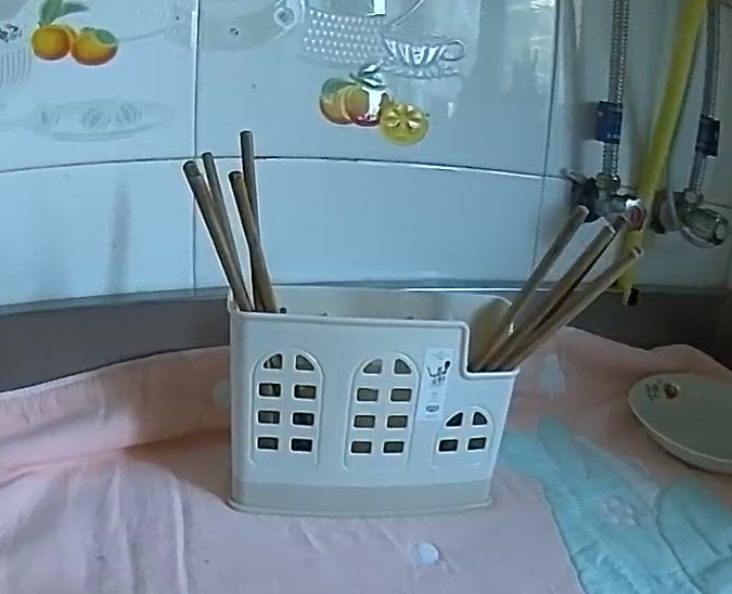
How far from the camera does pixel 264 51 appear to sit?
50.1cm

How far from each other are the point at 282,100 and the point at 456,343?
24.3cm

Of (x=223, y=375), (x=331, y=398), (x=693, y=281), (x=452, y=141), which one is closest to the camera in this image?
(x=331, y=398)

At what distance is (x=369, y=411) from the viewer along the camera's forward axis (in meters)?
0.42

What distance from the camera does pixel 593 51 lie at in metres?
0.61

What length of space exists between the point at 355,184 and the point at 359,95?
7.6cm

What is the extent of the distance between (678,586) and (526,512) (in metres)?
0.13

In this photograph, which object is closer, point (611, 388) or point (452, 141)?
point (452, 141)

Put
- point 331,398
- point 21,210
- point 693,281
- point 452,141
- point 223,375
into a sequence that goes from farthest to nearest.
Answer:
point 693,281, point 452,141, point 223,375, point 21,210, point 331,398

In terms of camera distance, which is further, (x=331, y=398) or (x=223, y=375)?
(x=223, y=375)

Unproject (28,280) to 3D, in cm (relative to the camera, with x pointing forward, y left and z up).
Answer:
(47.7, 26.0, 2.2)

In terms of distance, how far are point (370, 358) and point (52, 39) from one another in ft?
1.08

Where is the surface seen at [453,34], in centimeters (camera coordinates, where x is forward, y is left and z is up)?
(55.6, -8.0, 23.4)

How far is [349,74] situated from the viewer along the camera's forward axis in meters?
0.53

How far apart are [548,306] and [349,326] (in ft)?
0.42

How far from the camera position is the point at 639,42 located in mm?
630

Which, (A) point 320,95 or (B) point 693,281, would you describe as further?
(B) point 693,281

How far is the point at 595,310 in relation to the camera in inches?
26.42

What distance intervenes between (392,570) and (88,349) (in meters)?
0.28

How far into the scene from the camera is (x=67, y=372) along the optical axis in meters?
0.48

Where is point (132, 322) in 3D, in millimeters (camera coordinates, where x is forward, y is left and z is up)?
(495, 179, -16)

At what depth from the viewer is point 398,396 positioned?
424 mm

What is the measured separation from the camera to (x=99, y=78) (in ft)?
1.50
